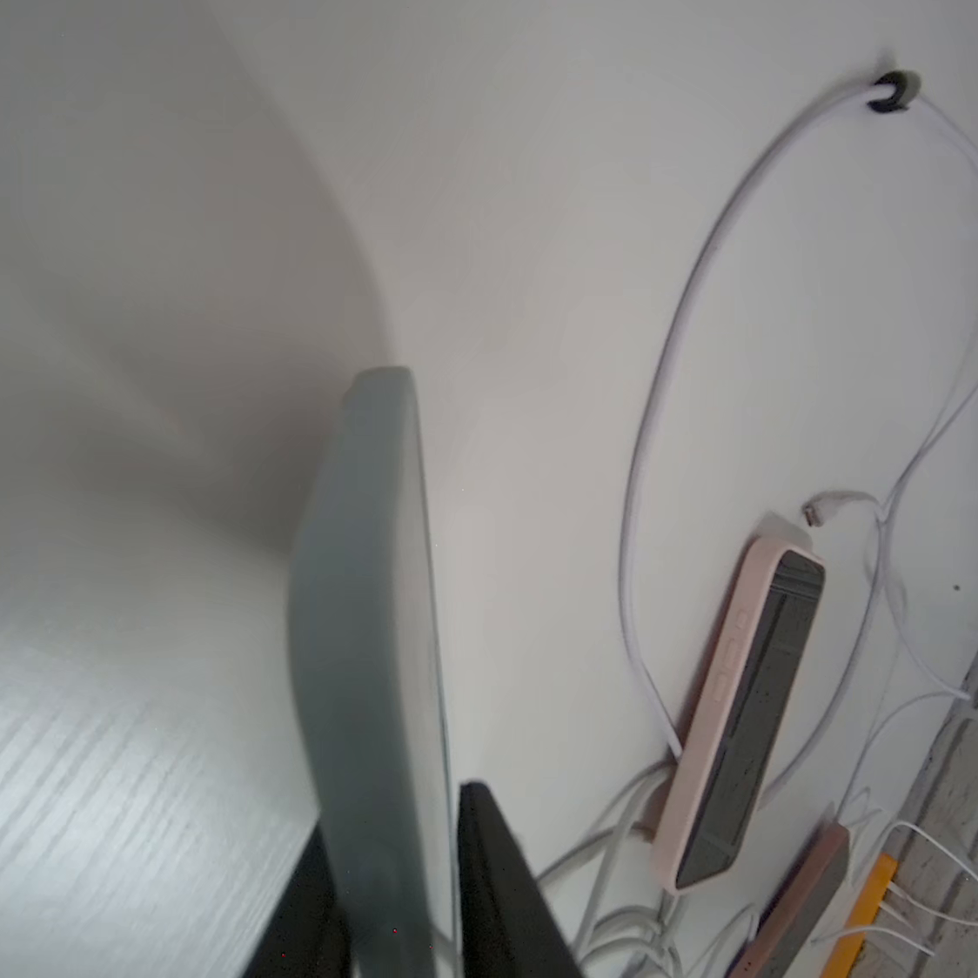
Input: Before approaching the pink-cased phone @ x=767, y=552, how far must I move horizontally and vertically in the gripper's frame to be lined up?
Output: The in-plane displacement from the gripper axis to the pink-cased phone @ x=767, y=552 amounts to 153 mm right and 55 mm down.
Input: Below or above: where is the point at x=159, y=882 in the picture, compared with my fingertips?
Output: In the picture, the point at x=159, y=882 is below the fingertips.
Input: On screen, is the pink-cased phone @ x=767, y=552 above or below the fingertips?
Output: The pink-cased phone @ x=767, y=552 appears above the fingertips in the picture.
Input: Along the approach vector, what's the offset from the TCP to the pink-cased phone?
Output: The approach-axis offset between the TCP and the pink-cased phone is 150 mm.
